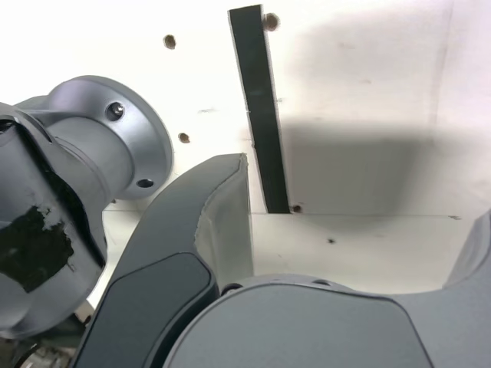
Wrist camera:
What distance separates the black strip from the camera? About 17.8cm from the camera.
